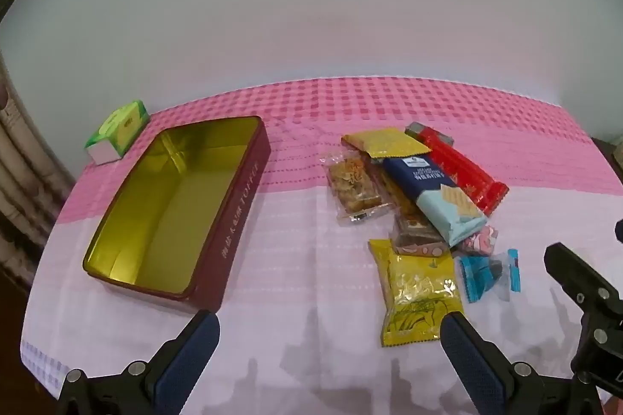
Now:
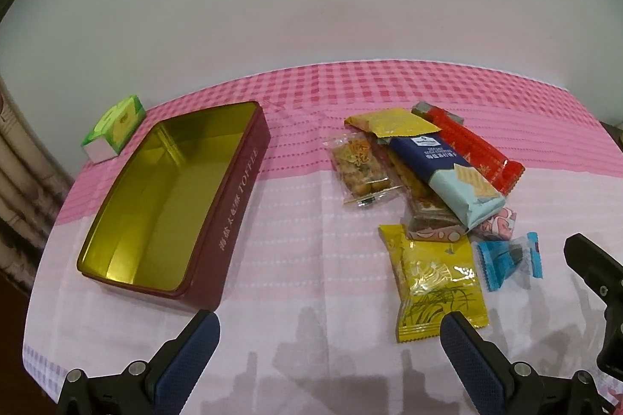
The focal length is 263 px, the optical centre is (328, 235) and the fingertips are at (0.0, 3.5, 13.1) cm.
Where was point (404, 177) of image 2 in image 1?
[394, 195]
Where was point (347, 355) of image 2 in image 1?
[337, 357]
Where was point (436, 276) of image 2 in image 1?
[419, 287]
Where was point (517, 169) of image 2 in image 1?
[501, 189]
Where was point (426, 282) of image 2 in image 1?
[410, 293]
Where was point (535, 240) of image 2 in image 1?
[515, 256]
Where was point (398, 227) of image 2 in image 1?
[386, 242]
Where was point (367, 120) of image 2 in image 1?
[362, 140]
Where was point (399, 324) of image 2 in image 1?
[383, 329]
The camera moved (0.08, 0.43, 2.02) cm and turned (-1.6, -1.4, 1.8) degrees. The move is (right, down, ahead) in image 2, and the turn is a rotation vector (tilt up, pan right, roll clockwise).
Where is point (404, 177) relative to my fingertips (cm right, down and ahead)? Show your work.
Match in image 1: (394, 195)
Lens distortion: small
Corrected for the turn = (394, 195) rotated by (1.6, 1.4, -1.8) degrees = (400, 185)
Disparity in y = 185 − 177 = 8 px, too small to triangulate
Depth by eye ≈ 23.1 cm
Right of the camera ≈ 7.0 cm
Down from the camera ≈ -5.3 cm
From the fingertips = (right, down, depth) − fingertips = (7.0, -5.3, 23.1) − (0.0, 3.5, 13.1) = (7.0, -8.8, 10.0) cm
Between the fingers? no
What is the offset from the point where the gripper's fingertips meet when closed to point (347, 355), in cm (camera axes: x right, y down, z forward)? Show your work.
Match in image 1: (337, 357)
Lens distortion: small
Corrected for the turn = (337, 357) rotated by (1.6, 1.4, -1.8) degrees = (347, 348)
Disparity in y = 348 − 355 = -7 px, too small to triangulate
Depth by eye ≈ 17.2 cm
Right of the camera ≈ 1.3 cm
Down from the camera ≈ 8.5 cm
From the fingertips = (right, down, depth) − fingertips = (1.3, 8.5, 17.2) − (0.0, 3.5, 13.1) = (1.3, 5.0, 4.1) cm
Between the fingers? no
